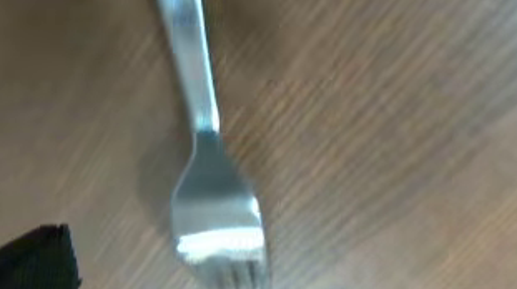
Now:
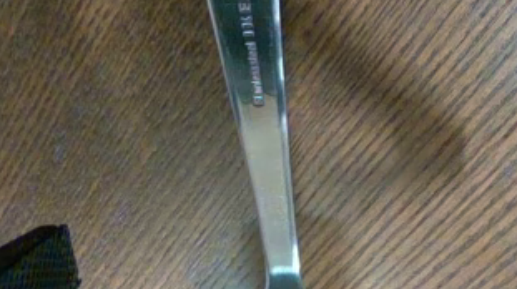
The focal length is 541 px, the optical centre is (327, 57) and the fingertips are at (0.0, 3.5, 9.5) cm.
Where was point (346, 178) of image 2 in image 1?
[255, 63]
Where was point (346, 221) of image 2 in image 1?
[258, 99]
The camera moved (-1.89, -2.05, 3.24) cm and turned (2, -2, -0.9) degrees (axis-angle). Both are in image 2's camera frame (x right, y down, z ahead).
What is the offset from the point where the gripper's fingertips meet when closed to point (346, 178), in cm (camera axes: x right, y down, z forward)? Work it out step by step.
Match in image 1: (255, 63)
Lens distortion: small
With the camera's turn undone = (255, 63) rotated by (-2, 2, 0.9) degrees = (274, 81)
Disparity in y = 81 − 178 = -97 px
Pixels from centre = 81 − 57 = 24 px
Depth = (focal length × move down − pixels from centre × move ahead) ÷ disparity = (541 × (-2.05) − 24 × 3.24) ÷ (-97) = (-1109.05 − 77.76) ÷ (-97) = -1186.81 ÷ (-97) = 12.2 cm
Right of the camera = (x − centre x) × depth ÷ focal length = (346 − 327) × 12.2 ÷ 541 = 0.4 cm
Down from the camera = (y − centre y) × depth ÷ focal length = (178 − 57) × 12.2 ÷ 541 = 2.7 cm
Offset = (right, down, depth) − fingertips = (0.4, 2.7, 12.2) − (0.0, 3.5, 9.5) = (0.4, -0.8, 2.7) cm
Would closing now pinch that exact spot? no
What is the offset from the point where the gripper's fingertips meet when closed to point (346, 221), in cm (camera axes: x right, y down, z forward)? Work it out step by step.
Match in image 1: (258, 99)
Lens distortion: small
With the camera's turn undone = (258, 99) rotated by (-2, 2, 0.9) degrees = (276, 117)
Disparity in y = 117 − 221 = -104 px
Pixels from centre = 117 − 57 = 60 px
Depth = (focal length × move down − pixels from centre × move ahead) ÷ disparity = (541 × (-2.05) − 60 × 3.24) ÷ (-104) = (-1109.05 − 194.4) ÷ (-104) = -1303.45 ÷ (-104) = 12.5 cm
Right of the camera = (x − centre x) × depth ÷ focal length = (346 − 327) × 12.5 ÷ 541 = 0.4 cm
Down from the camera = (y − centre y) × depth ÷ focal length = (221 − 57) × 12.5 ÷ 541 = 3.8 cm
Offset = (right, down, depth) − fingertips = (0.4, 3.8, 12.5) − (0.0, 3.5, 9.5) = (0.4, 0.3, 3.0) cm
Would closing now pinch that exact spot? no
